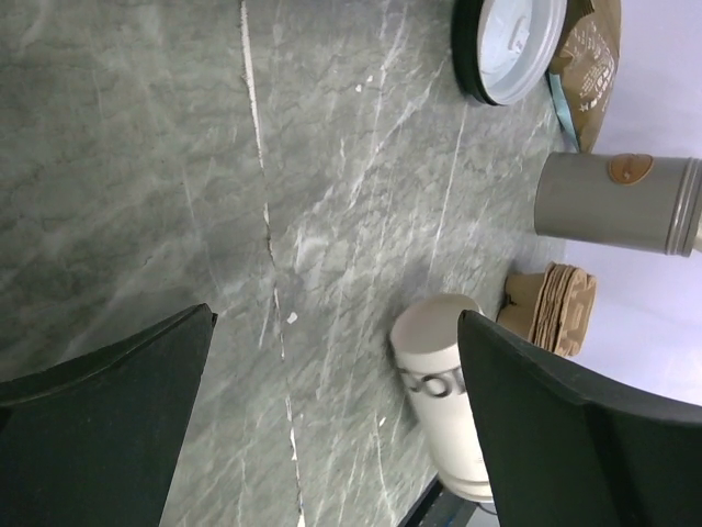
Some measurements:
closer to the fingers: the white paper cup @ (425,332) or the white lid @ (518,30)
Tell me briefly.
Answer:
closer: the white paper cup
